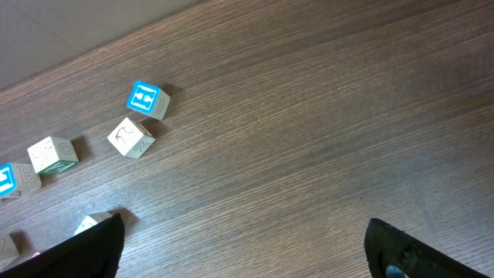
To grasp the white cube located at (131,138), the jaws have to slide left.
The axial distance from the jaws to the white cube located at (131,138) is 16.3 cm.
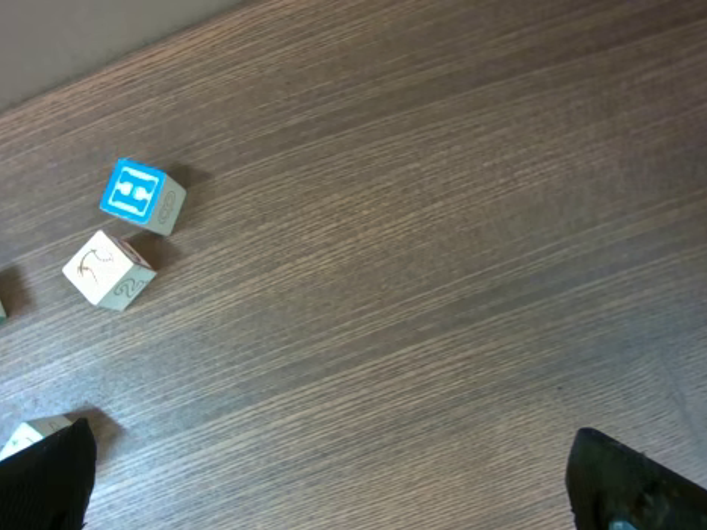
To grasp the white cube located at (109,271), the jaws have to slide left.
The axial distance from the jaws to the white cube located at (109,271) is 16.3 cm.
